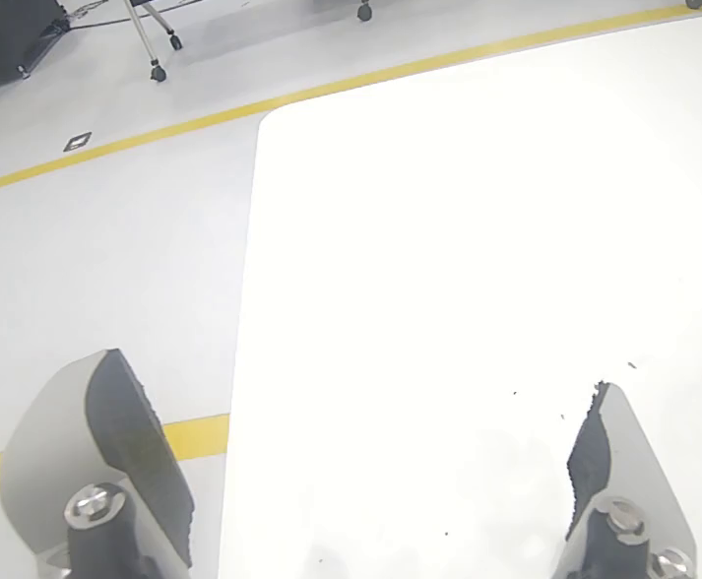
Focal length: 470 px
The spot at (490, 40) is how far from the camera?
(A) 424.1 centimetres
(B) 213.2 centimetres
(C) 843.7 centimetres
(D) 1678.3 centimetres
B
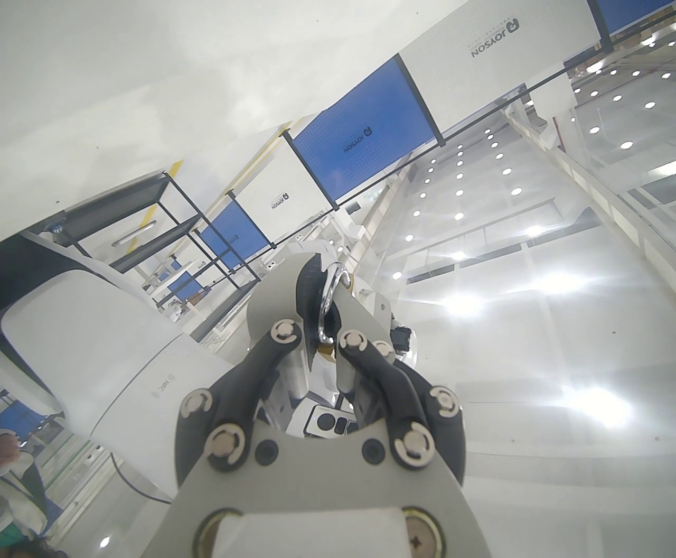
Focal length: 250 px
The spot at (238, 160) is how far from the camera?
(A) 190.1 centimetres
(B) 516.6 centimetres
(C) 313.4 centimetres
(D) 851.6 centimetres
C
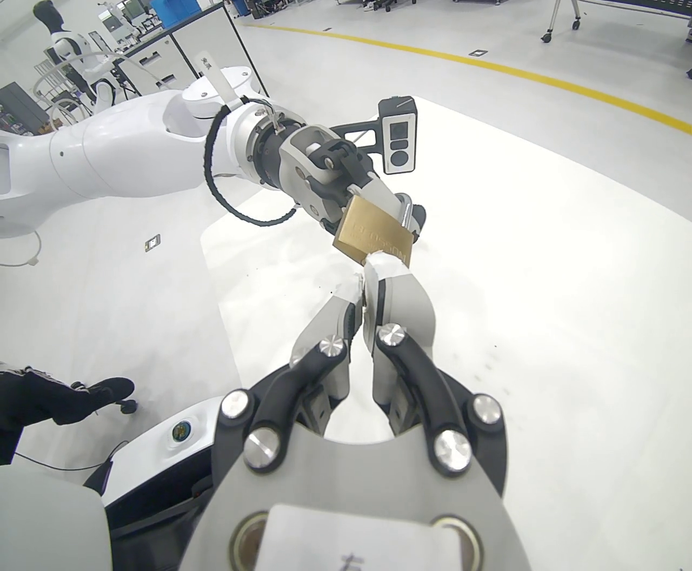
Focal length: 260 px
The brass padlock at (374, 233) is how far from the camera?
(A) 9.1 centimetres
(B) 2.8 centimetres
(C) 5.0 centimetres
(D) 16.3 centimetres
D
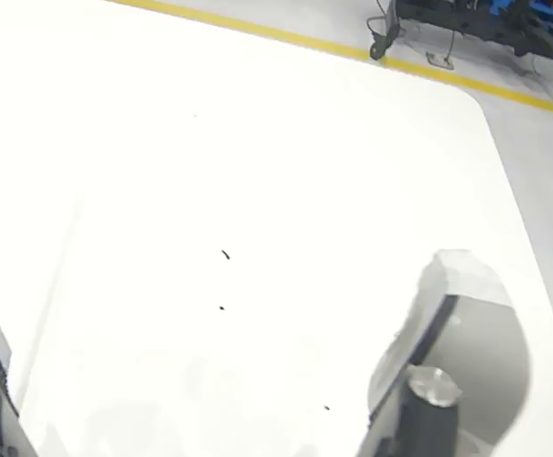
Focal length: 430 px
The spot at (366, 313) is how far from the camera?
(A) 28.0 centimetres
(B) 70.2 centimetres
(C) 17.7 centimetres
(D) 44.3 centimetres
A
